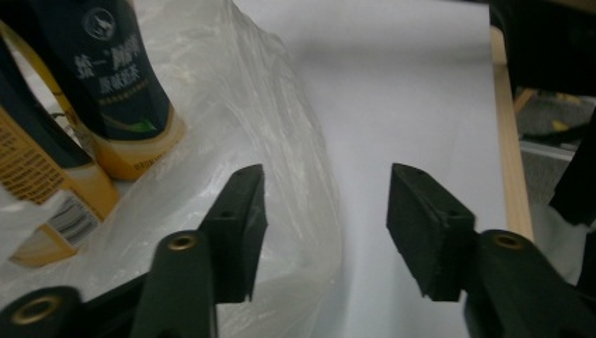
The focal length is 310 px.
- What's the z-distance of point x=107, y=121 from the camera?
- 165 millimeters or so.
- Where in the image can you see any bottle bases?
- x=120, y=78
